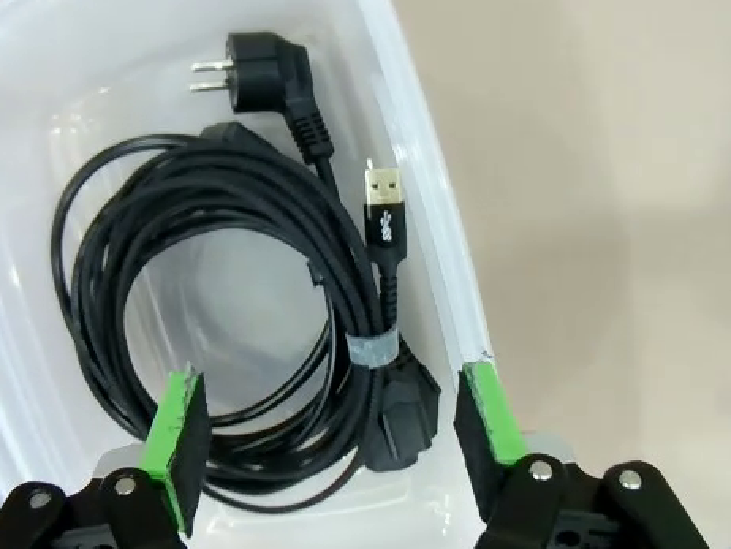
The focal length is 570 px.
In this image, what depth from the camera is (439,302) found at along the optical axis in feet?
0.61

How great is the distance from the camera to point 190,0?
209 millimetres

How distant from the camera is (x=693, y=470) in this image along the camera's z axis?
310 mm

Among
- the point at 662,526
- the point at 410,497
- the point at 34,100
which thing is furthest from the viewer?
the point at 410,497

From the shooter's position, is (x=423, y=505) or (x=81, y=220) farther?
(x=423, y=505)

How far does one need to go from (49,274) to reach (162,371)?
0.270 ft

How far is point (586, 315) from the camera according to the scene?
293 mm

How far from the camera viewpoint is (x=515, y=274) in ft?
0.95

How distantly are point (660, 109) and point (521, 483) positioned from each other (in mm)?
244

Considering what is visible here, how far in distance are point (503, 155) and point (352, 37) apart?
3.76 inches

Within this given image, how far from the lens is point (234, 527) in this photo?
32.2cm

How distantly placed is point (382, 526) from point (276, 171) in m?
0.22

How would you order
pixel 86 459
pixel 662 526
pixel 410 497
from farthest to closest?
pixel 410 497 > pixel 86 459 > pixel 662 526

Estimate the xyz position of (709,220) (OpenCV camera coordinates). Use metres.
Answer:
(0.191, -0.028, 0.277)

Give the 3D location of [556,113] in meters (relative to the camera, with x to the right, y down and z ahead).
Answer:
(0.097, -0.080, 0.272)

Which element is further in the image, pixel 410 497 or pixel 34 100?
pixel 410 497

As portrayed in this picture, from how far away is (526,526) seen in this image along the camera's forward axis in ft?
0.29

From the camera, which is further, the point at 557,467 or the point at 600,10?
the point at 600,10

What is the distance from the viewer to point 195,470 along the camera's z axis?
0.12m

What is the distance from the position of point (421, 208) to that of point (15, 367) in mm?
199

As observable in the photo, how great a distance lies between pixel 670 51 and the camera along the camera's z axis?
0.26 metres

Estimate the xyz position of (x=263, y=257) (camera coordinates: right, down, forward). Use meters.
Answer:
(-0.052, -0.009, 0.288)

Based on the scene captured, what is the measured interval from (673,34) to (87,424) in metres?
0.37
